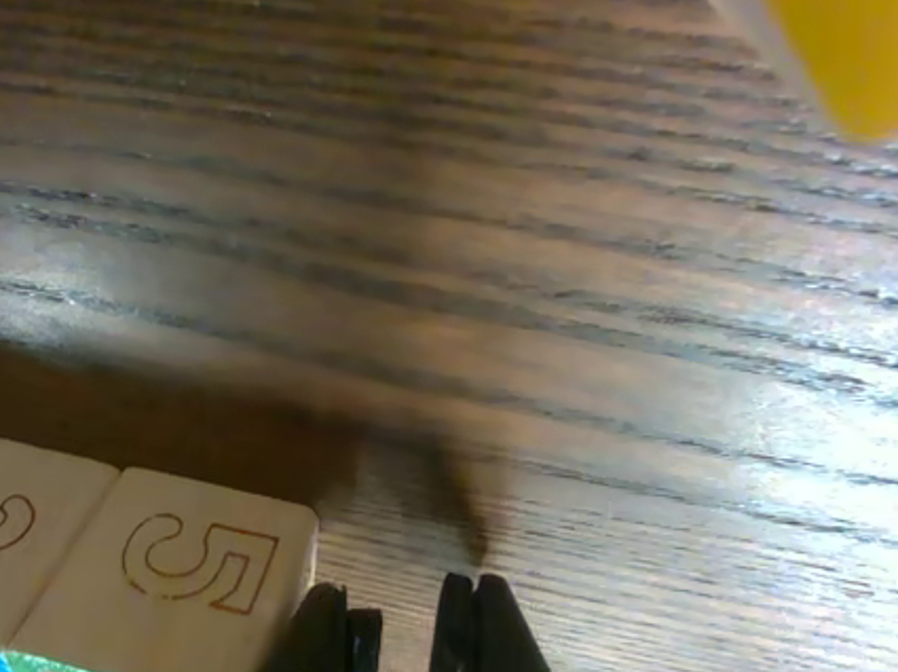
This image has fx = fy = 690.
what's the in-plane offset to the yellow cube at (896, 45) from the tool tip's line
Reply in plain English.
The planar move that aligns the end effector with the yellow cube at (896, 45) is 41 mm right and 72 mm up.
